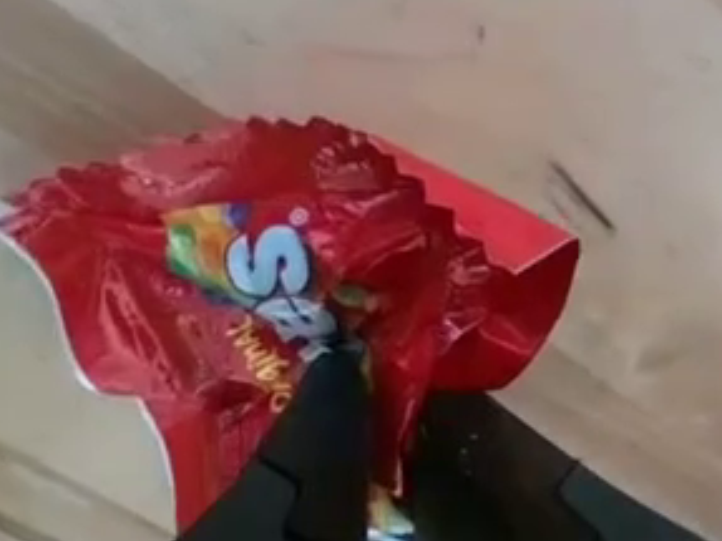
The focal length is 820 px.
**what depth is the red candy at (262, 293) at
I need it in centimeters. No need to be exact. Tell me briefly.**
The red candy at (262, 293) is at a depth of 10 cm.

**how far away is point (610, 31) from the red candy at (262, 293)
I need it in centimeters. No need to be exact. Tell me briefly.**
Measured in 3D, the distance from the red candy at (262, 293) to point (610, 31) is 5 cm.

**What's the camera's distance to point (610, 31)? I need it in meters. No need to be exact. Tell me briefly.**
The camera is separated from point (610, 31) by 0.09 m.

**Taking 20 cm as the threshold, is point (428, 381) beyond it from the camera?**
no

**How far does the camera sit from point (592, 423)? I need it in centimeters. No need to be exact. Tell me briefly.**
In this image, the depth of point (592, 423) is roughly 12 cm.

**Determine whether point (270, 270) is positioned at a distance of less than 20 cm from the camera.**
yes

